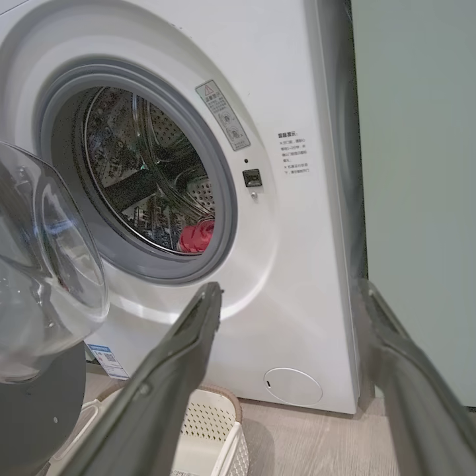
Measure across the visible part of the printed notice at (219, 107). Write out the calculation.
Actual span ≈ 8.4 cm
Edges: (204, 83), (244, 147)
Span in pixels = √((244 - 204)² + (147 - 83)²) = 75 px
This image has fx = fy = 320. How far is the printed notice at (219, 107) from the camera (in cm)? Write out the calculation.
Depth = focal length · actual span / span in pixels = 320 · 8.4 / 75 = 35.8 cm
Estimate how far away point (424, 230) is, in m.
0.38
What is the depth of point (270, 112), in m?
0.35
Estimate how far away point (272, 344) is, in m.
0.55
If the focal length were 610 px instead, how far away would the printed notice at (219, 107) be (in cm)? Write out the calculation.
Depth = focal length · actual span / span in pixels = 610 · 8.4 / 75 = 68.3 cm
